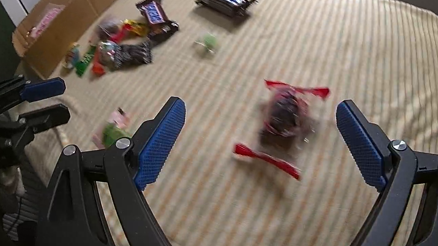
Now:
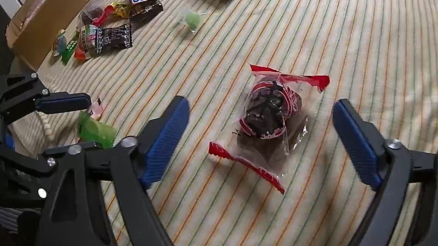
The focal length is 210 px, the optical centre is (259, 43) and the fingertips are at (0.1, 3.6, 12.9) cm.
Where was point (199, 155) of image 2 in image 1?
[225, 155]
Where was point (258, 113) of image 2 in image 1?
[277, 116]
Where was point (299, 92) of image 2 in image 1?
[306, 100]
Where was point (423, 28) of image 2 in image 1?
[406, 47]
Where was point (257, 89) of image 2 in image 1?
[276, 98]
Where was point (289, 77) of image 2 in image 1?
[298, 89]
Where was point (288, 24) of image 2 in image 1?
[293, 46]
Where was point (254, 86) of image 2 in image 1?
[271, 97]
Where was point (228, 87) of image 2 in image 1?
[246, 99]
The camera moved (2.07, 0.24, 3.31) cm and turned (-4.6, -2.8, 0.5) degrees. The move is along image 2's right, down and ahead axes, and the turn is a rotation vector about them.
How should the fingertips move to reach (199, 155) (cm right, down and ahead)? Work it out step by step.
Same point in image 1: (225, 155)
Lens distortion: too large to triangulate
Depth by eye ≈ 12.0 cm
Right of the camera ≈ -3.9 cm
Down from the camera ≈ 7.4 cm
From the fingertips = (right, down, depth) − fingertips = (-3.9, 7.4, 12.0) − (0.1, 3.6, 12.9) = (-4.0, 3.8, -0.9) cm
Would closing now pinch that exact spot? no
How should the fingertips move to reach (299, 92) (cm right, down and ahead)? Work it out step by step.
Same point in image 1: (306, 100)
Lens distortion: too large to triangulate
Depth by eye ≈ 13.6 cm
Right of the camera ≈ 2.7 cm
Down from the camera ≈ 3.3 cm
From the fingertips = (right, down, depth) − fingertips = (2.7, 3.3, 13.6) − (0.1, 3.6, 12.9) = (2.6, -0.3, 0.7) cm
Would closing now pinch that exact spot? maybe
